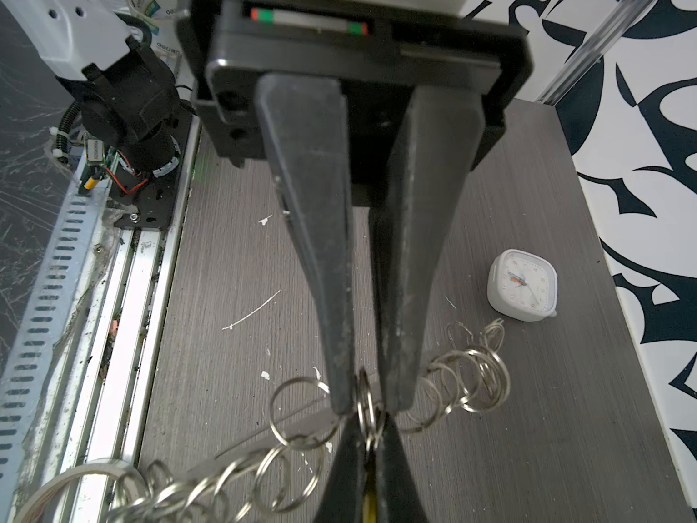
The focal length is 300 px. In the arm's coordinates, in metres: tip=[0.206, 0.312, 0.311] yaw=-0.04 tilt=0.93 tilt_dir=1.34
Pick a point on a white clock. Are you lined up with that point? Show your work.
White clock: at (523, 279)
Spot straight below the gripper: (303, 413)
Error right in the picture ~ 0.312 m
Error up in the picture ~ 0.166 m
Picture right, in the arm's axes = (cos(yaw), sin(yaw)) = (cos(-0.04), sin(-0.04)) = (0.999, -0.040)
Picture up, in the arm's axes = (-sin(yaw), cos(yaw)) = (0.040, 0.999)
Move = error right * picture right + error up * picture up = 0.312 * (0.999, -0.040) + 0.166 * (0.040, 0.999) = (0.318, 0.153) m
Goal = tip + move = (0.206, 0.312) + (0.318, 0.153) = (0.524, 0.465) m
Distance to move = sqrt(0.318**2 + 0.153**2) = 0.353 m
Lined up (within 0.02 m)? 0.353 >= 0.02, so no
